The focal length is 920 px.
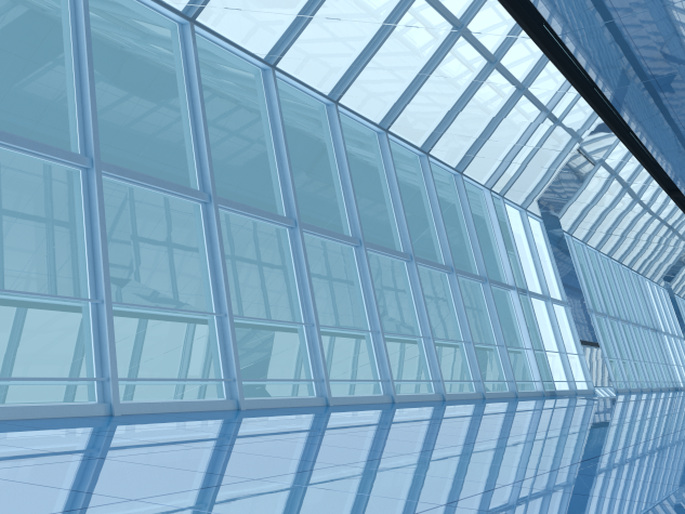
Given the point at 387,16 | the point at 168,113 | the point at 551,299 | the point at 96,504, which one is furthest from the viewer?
the point at 168,113

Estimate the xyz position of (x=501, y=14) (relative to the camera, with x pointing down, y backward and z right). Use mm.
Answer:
(-2137, -7938, 1428)

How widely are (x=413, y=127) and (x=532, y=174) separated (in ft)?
11.1

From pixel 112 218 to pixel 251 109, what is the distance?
9.01 m

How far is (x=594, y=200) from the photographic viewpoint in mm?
19262

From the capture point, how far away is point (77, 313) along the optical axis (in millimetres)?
46367

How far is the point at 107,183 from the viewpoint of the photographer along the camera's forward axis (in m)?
47.0

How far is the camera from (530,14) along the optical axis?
26.7 ft

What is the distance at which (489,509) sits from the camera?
4543 mm

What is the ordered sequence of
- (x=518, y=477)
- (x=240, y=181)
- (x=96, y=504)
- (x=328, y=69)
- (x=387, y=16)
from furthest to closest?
(x=240, y=181), (x=328, y=69), (x=387, y=16), (x=518, y=477), (x=96, y=504)

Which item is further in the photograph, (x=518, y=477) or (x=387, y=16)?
(x=387, y=16)

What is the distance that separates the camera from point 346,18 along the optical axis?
9.36 metres

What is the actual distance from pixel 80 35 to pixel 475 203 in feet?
105

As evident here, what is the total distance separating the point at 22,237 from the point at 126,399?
11.2m

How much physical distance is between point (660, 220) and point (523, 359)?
1809 cm

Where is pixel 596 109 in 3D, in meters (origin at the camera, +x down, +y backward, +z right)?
(-1.77, -11.04, 3.11)

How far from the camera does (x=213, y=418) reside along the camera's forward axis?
887cm

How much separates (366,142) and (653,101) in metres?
29.8

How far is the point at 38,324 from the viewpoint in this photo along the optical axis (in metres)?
47.6

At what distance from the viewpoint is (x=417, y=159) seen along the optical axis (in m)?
39.7

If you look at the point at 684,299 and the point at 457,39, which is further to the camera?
the point at 684,299

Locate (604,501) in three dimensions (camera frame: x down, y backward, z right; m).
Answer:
(1.19, -5.03, 1.33)

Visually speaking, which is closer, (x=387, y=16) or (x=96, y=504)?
(x=96, y=504)
